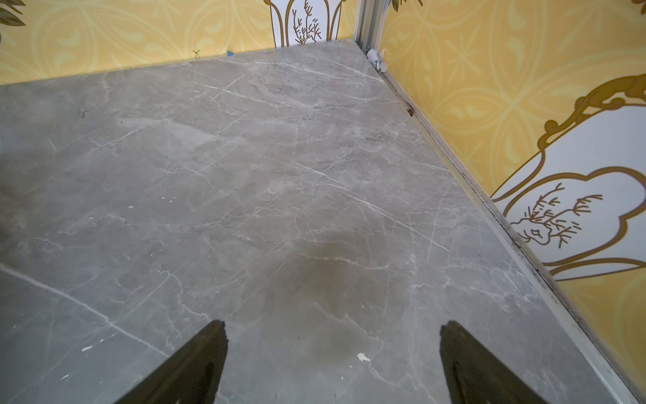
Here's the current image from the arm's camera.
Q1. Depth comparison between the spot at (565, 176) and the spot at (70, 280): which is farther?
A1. the spot at (565, 176)

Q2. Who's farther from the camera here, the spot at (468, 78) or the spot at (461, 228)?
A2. the spot at (468, 78)

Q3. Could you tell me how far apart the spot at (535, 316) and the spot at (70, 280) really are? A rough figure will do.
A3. roughly 16 inches

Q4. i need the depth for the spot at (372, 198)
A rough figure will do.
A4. roughly 10 inches

